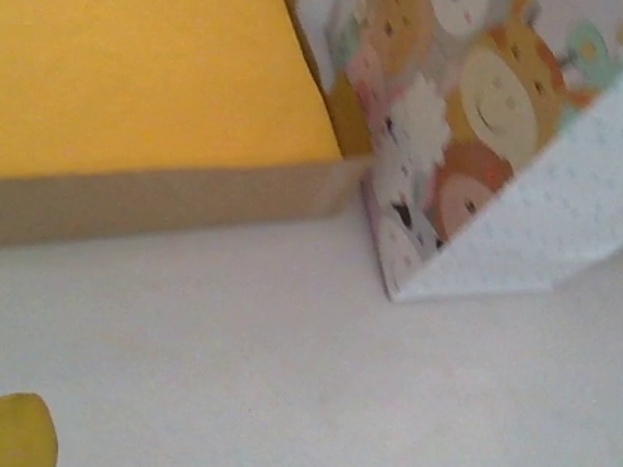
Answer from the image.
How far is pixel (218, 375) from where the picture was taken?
Pixel (218, 375) sits about 11 in away.
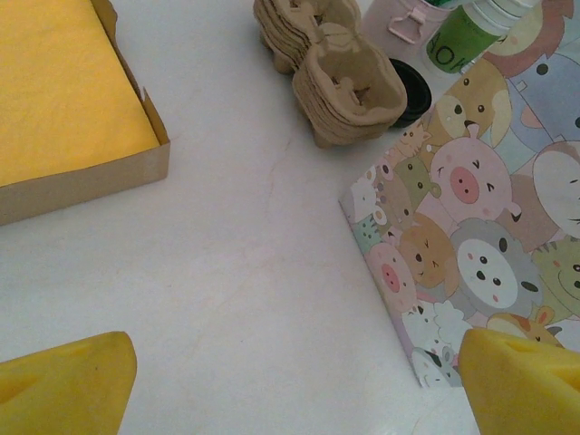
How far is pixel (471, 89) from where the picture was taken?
Pixel (471, 89) sits about 9 in away.
